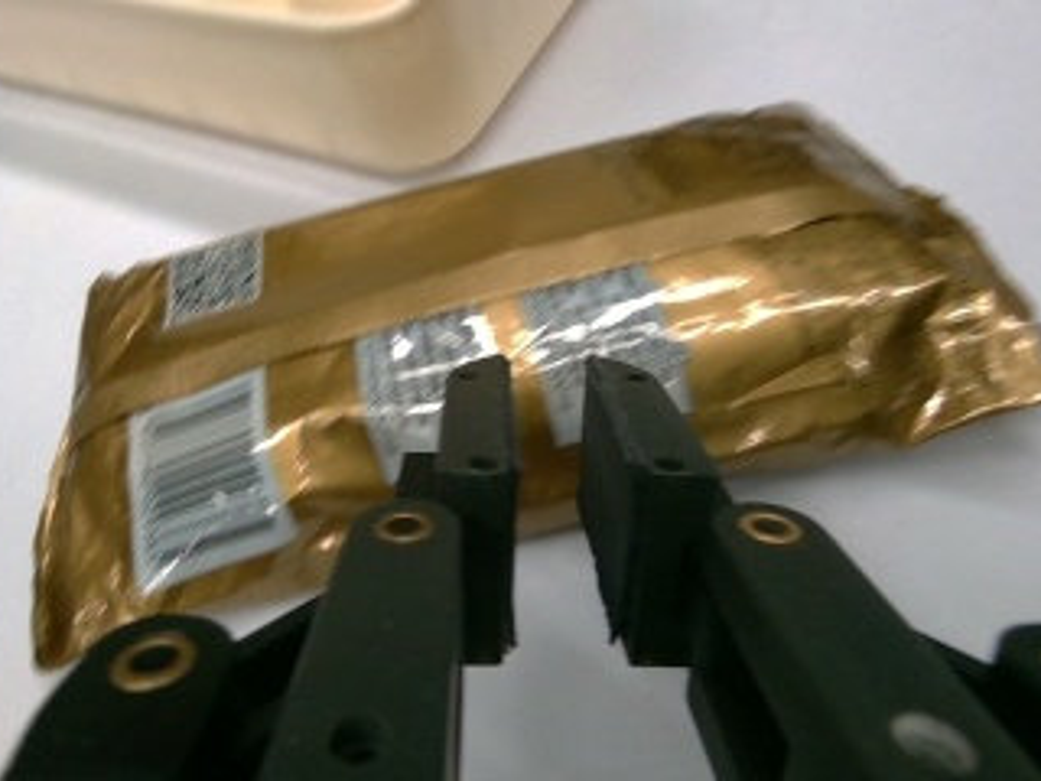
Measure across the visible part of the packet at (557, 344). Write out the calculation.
Real size ≈ 18.0 cm
Edge pixels: (53, 475), (970, 238)
Size in pixels = sqrt((970 - 53)^2 + (475 - 238)^2) = 947 px
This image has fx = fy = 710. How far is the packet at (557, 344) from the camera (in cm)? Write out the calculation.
Distance from the camera = focal length * real size / size in pixels = 710 * 18.0 / 947 = 13.5 cm
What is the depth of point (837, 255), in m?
0.125
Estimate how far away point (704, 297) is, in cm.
12.5
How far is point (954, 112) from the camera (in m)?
0.172
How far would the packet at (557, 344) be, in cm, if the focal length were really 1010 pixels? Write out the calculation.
Distance from the camera = focal length * real size / size in pixels = 1010 * 18.0 / 947 = 19.2 cm
